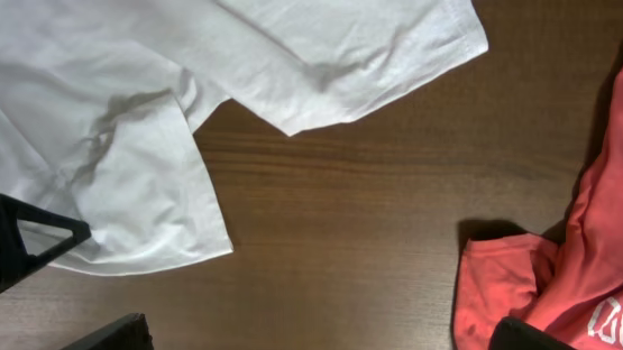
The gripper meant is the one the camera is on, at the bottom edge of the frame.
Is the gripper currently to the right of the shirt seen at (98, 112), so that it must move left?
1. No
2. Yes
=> 2.
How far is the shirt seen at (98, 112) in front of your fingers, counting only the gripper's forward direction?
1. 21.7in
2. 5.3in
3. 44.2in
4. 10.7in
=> 4.
